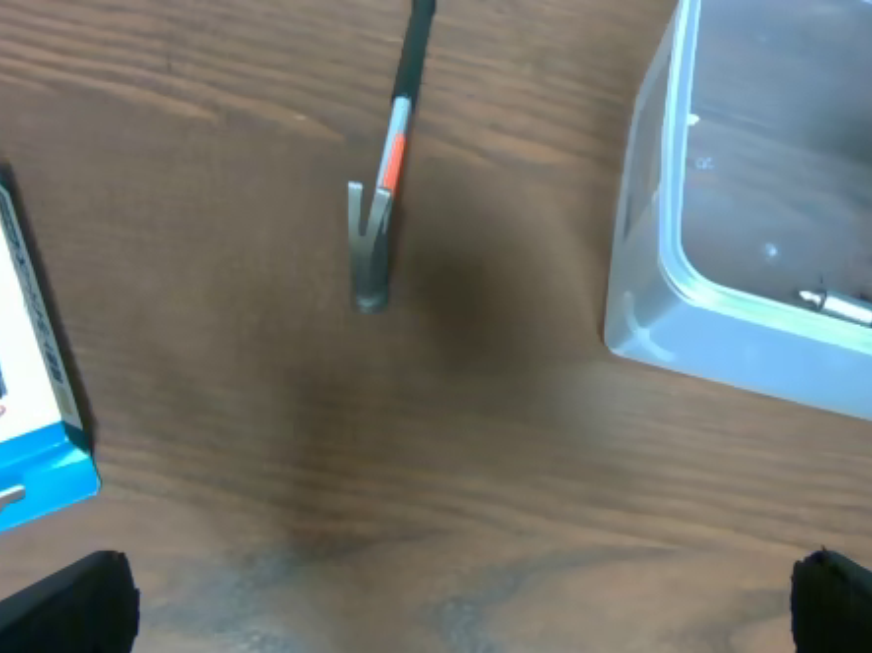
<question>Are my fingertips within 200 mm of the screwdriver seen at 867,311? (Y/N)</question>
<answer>N</answer>
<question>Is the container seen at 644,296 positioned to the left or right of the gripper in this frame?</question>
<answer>Right</answer>
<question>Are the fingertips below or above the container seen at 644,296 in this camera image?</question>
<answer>Below</answer>
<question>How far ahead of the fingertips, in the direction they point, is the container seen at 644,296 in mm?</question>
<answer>About 167 mm</answer>
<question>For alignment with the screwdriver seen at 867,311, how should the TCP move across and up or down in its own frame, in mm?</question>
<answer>Right: 195 mm, down: 51 mm</answer>
